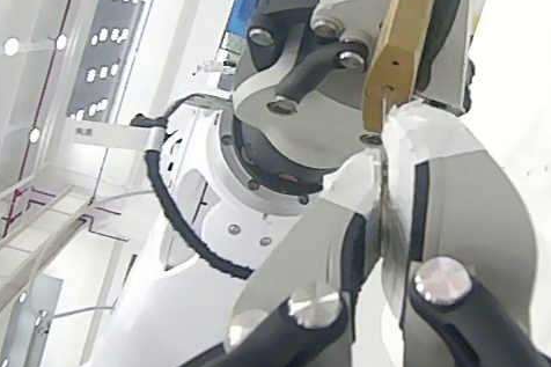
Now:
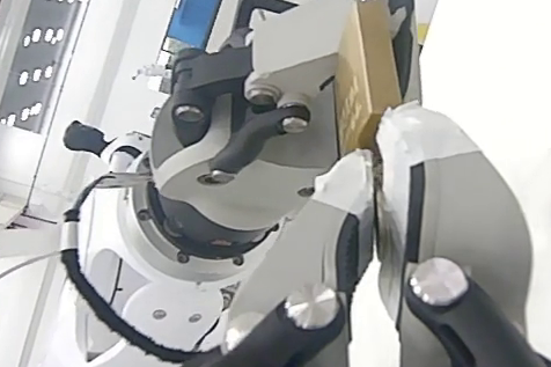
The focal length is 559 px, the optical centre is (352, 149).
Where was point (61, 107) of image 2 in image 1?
[126, 102]
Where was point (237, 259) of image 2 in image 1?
[291, 204]
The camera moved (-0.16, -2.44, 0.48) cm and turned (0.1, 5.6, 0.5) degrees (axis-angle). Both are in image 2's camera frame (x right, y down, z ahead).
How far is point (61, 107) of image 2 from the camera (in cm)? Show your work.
Same point in image 1: (126, 102)
Lens distortion: too large to triangulate
Depth: about 689.5 cm
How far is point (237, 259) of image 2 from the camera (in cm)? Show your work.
Same point in image 1: (291, 204)
Lens distortion: small
Corrected for the turn = (291, 204) rotated by (-0.1, -5.6, -0.5) degrees = (235, 207)
Disparity in y = 207 - 259 = -52 px
Pixels from centre = 207 - 149 = 58 px
Depth = (focal length * move down - pixels from centre * move ahead) / disparity = (559 * (-2.44) - 58 * 0.48) / (-52) = (-1363.96 - 27.84) / (-52) = -1391.8 / (-52) = 26.8 cm
